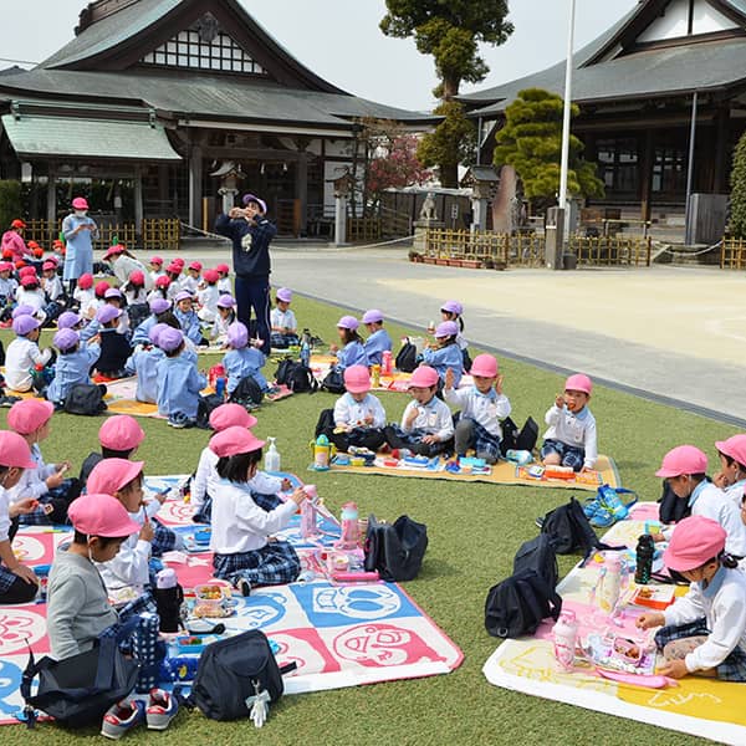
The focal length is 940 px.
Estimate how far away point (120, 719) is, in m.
3.879
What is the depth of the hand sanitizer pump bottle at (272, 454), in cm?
739.5
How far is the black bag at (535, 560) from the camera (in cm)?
527.3
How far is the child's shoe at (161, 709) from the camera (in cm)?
394.5
